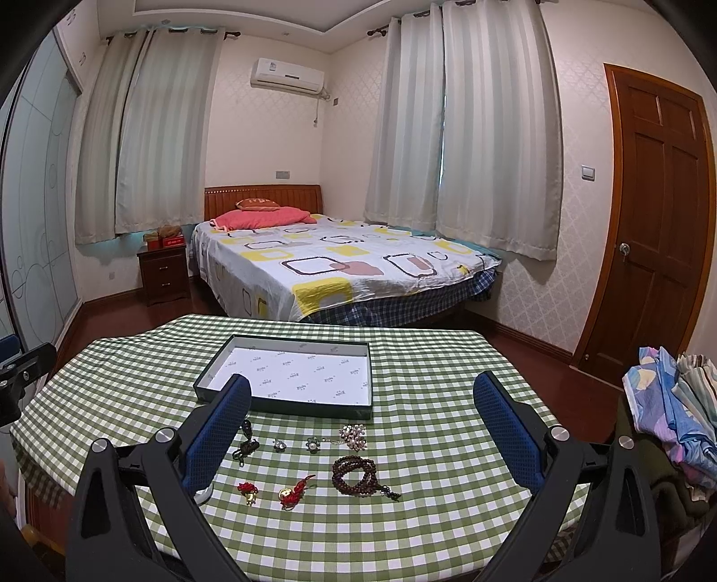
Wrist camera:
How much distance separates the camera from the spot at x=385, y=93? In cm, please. 191.3
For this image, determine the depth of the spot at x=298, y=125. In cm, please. 264.0
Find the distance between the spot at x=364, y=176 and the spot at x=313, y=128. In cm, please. 104.4
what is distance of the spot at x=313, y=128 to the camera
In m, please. 2.766
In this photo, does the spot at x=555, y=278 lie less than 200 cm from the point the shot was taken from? yep
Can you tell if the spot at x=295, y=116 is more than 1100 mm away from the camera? yep
